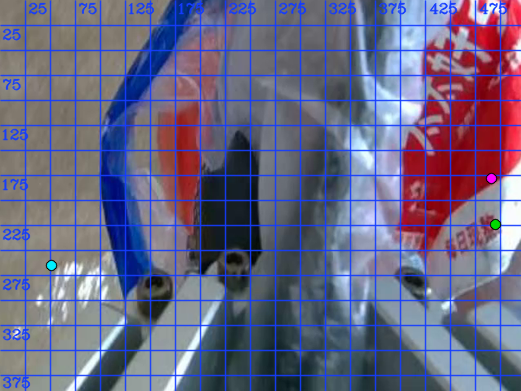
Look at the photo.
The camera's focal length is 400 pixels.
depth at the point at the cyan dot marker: 44.0 cm
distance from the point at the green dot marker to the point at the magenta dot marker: 1.2 cm
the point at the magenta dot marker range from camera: 14.4 cm
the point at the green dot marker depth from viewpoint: 14.6 cm
